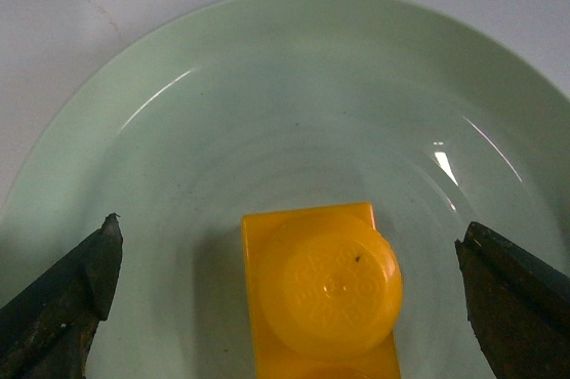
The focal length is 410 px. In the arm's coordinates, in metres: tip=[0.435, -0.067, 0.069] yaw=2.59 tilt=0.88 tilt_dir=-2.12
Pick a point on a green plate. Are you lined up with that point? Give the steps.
Green plate: at (169, 102)
Going straight down, the gripper lands at: (287, 245)
Gap right in the image ≈ -0.035 m
Gap up in the image ≈ 0.049 m
Image right, in the arm's axes = (cos(yaw), sin(yaw)) = (cos(2.59), sin(2.59)) = (-0.852, 0.524)
Image up, in the arm's axes = (-sin(yaw), cos(yaw)) = (-0.524, -0.852)
Move = gap right × image right + gap up × image up = -0.035 × (-0.852, 0.524) + 0.049 × (-0.524, -0.852) = (0.004, -0.060) m
Target = tip + move = (0.435, -0.067) + (0.004, -0.060) = (0.439, -0.127) m
Distance to move = √(0.004² + (-0.060)²) = 0.060 m
Lined up (within 0.02 m)? 0.060 ≥ 0.02, so no
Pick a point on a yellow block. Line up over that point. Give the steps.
Yellow block: at (324, 291)
Going straight down, the gripper lands at: (287, 245)
Gap right in the image ≈ 0.005 m
Gap up in the image ≈ -0.011 m
Image right, in the arm's axes = (cos(yaw), sin(yaw)) = (cos(2.59), sin(2.59)) = (-0.852, 0.524)
Image up, in the arm's axes = (-sin(yaw), cos(yaw)) = (-0.524, -0.852)
Move = gap right × image right + gap up × image up = 0.005 × (-0.852, 0.524) + (-0.011) × (-0.524, -0.852) = (0.002, 0.012) m
Target = tip + move = (0.435, -0.067) + (0.002, 0.012) = (0.437, -0.055) m
Distance to move = √(0.002² + 0.012²) = 0.012 m
Already lined up (within 0.02 m)? 0.012 < 0.02, so yes
